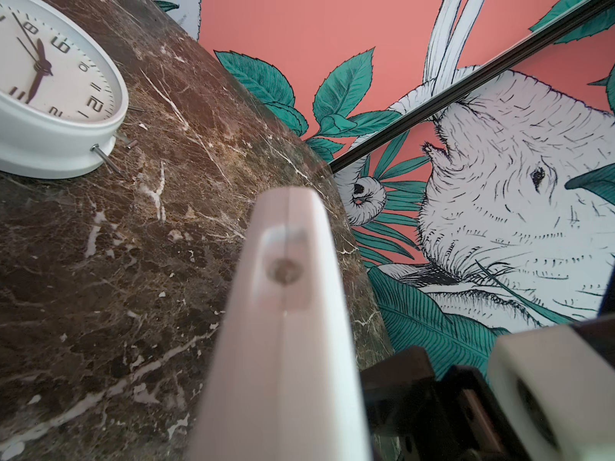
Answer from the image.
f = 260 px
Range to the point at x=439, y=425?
8.9cm.

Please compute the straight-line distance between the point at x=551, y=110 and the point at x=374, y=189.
46.9cm.

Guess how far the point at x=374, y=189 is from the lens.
89.1cm.

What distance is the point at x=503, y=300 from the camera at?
66.6cm.

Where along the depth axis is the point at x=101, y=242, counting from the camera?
19.5cm.

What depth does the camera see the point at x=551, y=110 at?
68.6cm.

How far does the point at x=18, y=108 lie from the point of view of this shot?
13.6cm.

